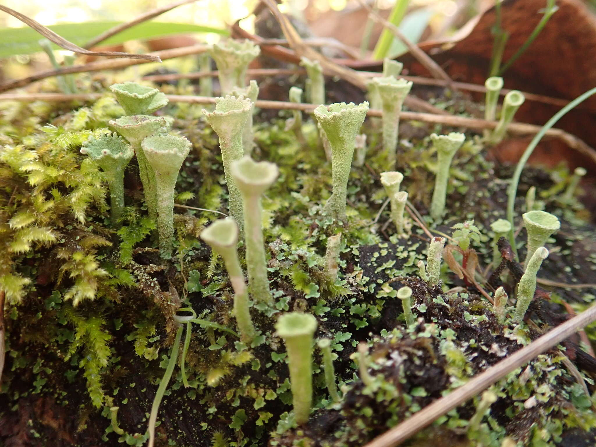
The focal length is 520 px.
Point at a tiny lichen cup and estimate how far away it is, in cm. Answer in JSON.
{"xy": [253, 220], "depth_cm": 5.9}
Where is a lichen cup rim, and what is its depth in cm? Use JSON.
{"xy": [295, 325], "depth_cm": 5.4}
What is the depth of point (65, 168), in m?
0.072
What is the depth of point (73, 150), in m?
0.075
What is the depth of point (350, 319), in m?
0.072
